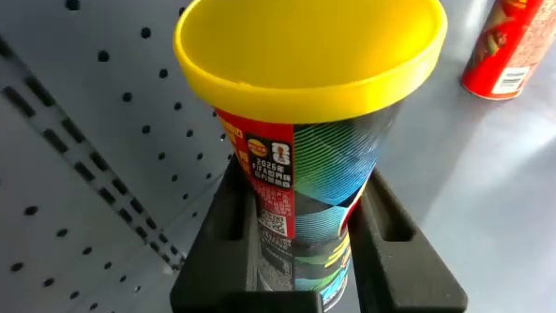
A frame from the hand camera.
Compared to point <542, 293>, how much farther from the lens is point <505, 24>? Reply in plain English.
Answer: The additional distance from the camera to point <505, 24>, beyond point <542, 293>, is 3.3 inches.
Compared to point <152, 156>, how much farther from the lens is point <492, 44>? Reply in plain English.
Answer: The additional distance from the camera to point <492, 44>, beyond point <152, 156>, is 4.8 inches.
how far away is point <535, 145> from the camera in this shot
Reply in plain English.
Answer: Point <535, 145> has a depth from the camera of 12.7 inches.
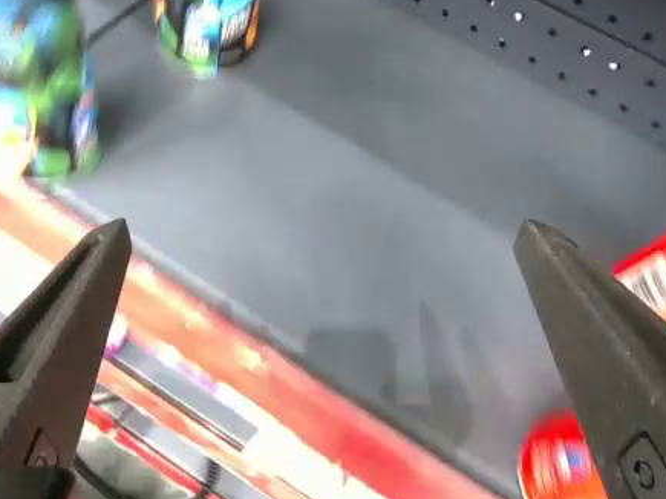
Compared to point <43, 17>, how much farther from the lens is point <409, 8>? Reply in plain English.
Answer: The additional distance from the camera to point <409, 8>, beyond point <43, 17>, is 8.9 inches.
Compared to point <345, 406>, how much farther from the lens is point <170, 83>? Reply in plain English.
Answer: The additional distance from the camera to point <170, 83>, beyond point <345, 406>, is 3.0 inches.
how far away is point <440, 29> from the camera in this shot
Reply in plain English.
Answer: Point <440, 29> has a depth from the camera of 16.4 inches.
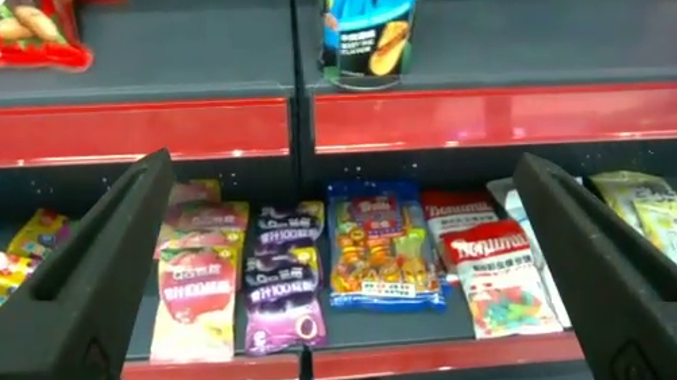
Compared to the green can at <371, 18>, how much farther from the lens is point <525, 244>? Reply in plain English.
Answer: The additional distance from the camera to point <525, 244>, beyond the green can at <371, 18>, is 16.4 inches.
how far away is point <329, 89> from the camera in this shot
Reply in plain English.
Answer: Point <329, 89> has a depth from the camera of 12.1 inches.
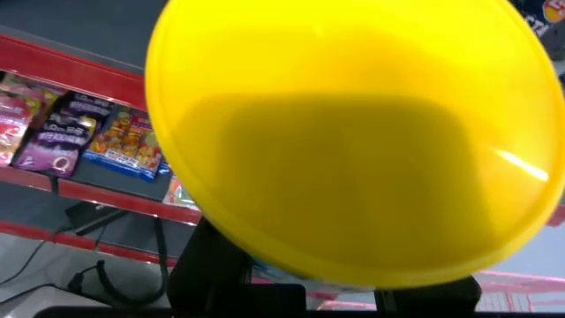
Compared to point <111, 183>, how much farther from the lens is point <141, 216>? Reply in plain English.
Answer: The additional distance from the camera to point <141, 216>, beyond point <111, 183>, is 14.4 inches.
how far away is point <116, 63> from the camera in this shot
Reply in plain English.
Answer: Point <116, 63> has a depth from the camera of 13.1 inches.
